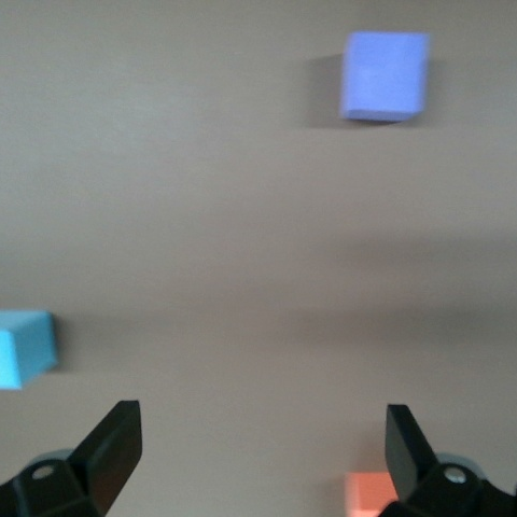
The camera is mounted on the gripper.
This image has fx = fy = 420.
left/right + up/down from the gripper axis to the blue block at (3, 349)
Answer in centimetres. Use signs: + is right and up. (-27, -5)
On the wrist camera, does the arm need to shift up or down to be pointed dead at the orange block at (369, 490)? down
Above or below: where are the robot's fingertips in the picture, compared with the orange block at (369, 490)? above
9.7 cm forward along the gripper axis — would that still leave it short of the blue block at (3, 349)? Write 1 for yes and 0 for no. 1
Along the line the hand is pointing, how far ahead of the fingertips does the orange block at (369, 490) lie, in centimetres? 27
